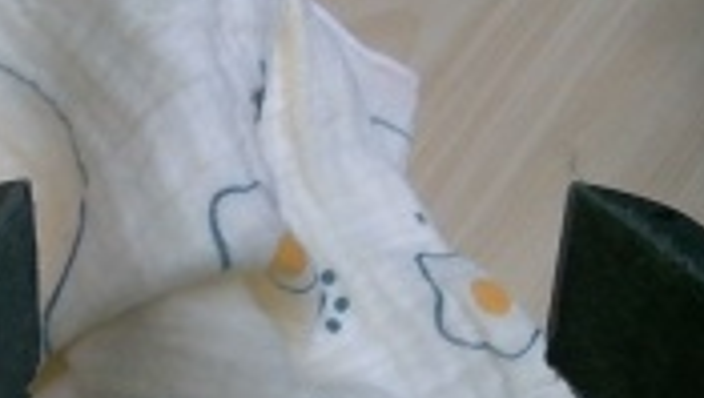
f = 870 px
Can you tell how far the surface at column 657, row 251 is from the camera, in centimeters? Close to 8.9 cm.
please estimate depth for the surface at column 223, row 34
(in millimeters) Its depth is about 144 mm.
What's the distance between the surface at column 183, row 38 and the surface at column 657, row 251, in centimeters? My estimate is 7.9 cm.
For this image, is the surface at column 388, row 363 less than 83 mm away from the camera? No.
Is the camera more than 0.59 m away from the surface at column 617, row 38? No.
